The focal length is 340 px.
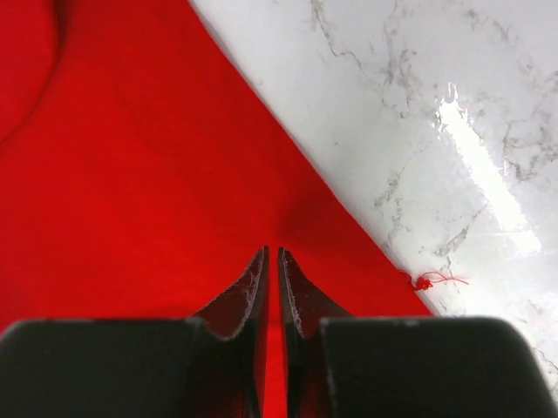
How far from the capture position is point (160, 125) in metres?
0.157

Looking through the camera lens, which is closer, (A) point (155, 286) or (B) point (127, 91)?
(B) point (127, 91)

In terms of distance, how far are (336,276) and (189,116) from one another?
99 mm

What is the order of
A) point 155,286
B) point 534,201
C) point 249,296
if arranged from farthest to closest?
point 155,286
point 534,201
point 249,296

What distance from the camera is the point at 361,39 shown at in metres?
0.120

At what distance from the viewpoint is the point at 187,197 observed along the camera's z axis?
168 mm

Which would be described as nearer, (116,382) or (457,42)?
(116,382)

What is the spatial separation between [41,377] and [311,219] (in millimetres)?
126

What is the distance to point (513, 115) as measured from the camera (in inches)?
4.52

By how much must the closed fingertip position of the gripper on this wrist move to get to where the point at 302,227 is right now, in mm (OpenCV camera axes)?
(13, -13, 5)

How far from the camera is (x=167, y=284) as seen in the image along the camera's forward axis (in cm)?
19.5

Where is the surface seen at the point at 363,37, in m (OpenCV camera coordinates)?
(0.030, -0.061, 0.120)

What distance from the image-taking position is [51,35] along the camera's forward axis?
15.4 centimetres

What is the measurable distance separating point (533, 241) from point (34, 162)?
24.5cm

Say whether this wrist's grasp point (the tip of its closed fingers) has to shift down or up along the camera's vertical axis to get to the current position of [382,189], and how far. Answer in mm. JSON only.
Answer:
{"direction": "up", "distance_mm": 29}

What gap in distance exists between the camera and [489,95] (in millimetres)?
115

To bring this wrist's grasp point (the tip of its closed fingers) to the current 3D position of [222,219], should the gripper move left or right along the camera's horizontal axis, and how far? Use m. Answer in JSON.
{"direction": "left", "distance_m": 0.025}

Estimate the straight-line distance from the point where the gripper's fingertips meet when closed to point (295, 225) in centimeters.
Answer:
1.8

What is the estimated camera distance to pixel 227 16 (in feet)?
0.429

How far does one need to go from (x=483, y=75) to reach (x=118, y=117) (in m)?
0.153

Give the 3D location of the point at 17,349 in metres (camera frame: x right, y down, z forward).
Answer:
(-0.025, 0.013, 0.033)

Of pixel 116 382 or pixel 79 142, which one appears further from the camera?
pixel 79 142

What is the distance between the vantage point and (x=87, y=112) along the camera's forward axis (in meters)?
0.166

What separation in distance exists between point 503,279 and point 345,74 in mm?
104

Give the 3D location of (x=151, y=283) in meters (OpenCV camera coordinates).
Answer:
(-0.074, 0.043, 0.199)

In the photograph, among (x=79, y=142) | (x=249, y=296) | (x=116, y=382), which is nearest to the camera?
(x=116, y=382)

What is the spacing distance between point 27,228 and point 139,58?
0.142m
